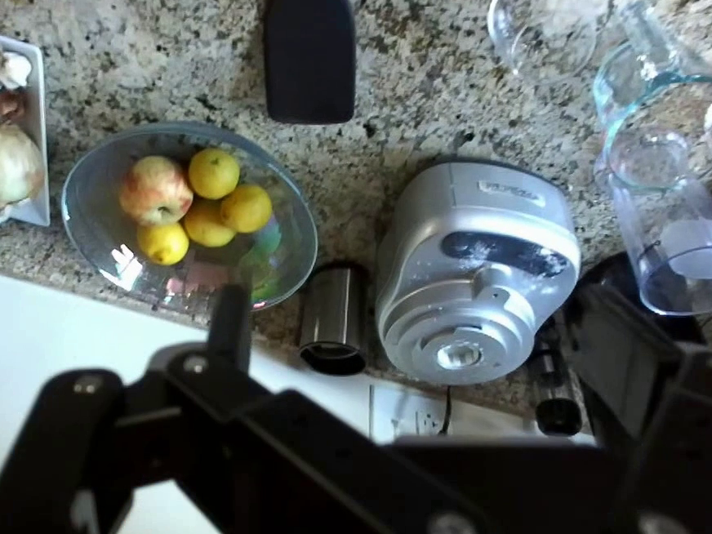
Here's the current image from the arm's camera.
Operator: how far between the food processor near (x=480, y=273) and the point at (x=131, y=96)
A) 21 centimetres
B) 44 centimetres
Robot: B) 44 centimetres
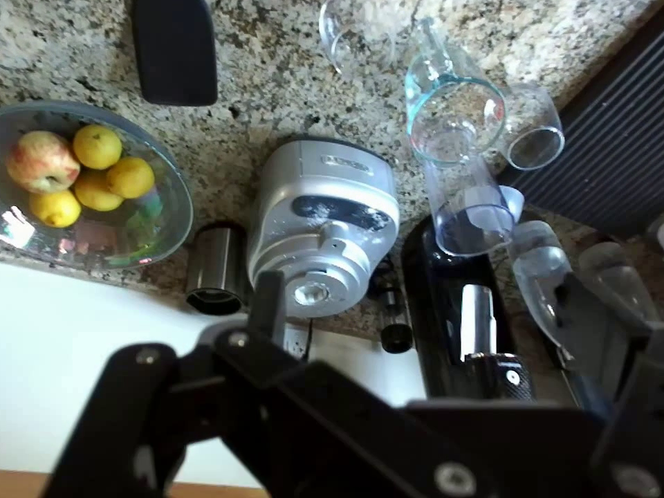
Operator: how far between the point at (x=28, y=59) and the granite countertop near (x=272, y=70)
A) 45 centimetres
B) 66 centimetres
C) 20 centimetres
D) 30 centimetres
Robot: D) 30 centimetres
